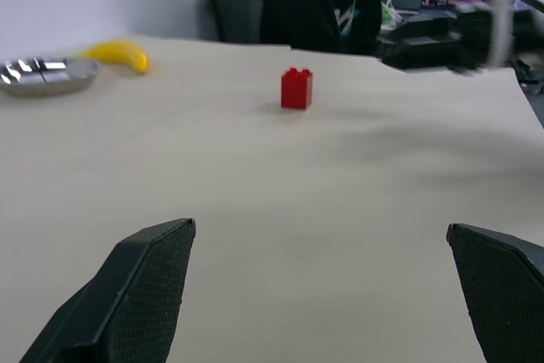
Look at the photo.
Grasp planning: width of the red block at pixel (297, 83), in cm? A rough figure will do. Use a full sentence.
The red block at pixel (297, 83) is roughly 4 cm across.
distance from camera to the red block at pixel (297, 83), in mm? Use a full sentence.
Along the camera's viewing axis, the red block at pixel (297, 83) is 442 mm out.
